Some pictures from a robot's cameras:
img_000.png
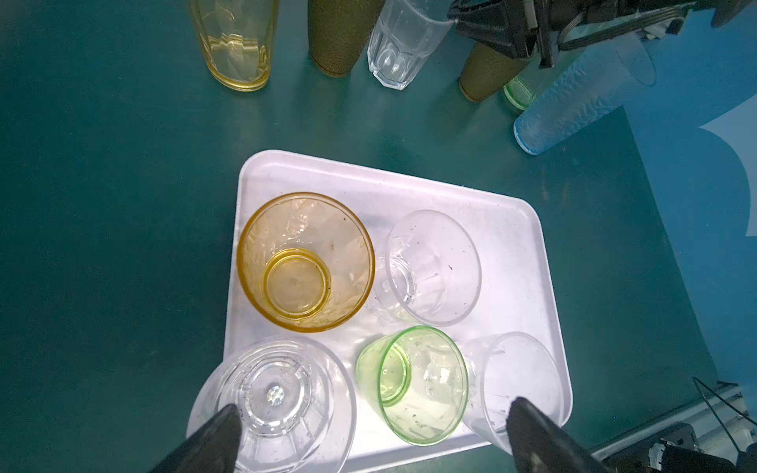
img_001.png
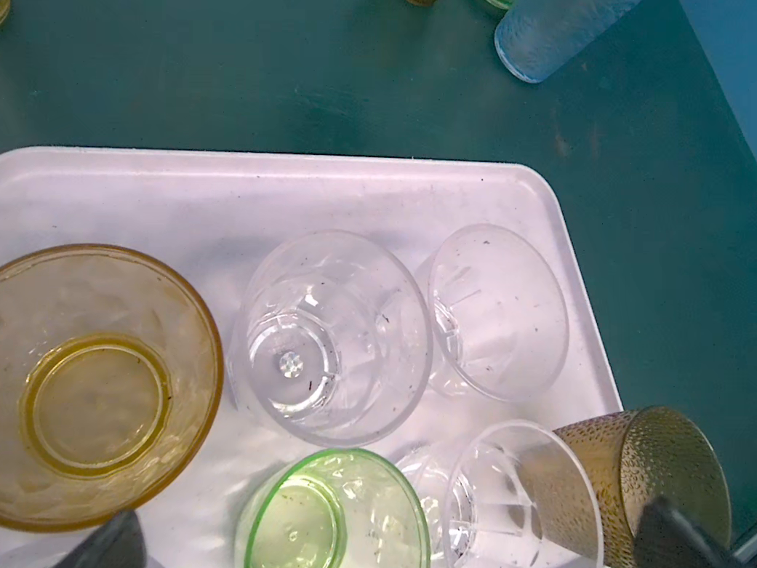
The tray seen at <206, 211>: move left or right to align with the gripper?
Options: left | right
right
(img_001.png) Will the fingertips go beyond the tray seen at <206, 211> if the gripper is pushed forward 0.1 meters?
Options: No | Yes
No
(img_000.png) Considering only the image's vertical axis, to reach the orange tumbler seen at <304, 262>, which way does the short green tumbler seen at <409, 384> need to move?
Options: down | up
up
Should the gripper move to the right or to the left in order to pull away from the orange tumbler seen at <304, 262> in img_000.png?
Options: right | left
right
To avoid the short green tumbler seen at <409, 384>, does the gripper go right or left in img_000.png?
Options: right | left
left
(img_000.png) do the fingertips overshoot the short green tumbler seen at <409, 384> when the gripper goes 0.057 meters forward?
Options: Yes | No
No
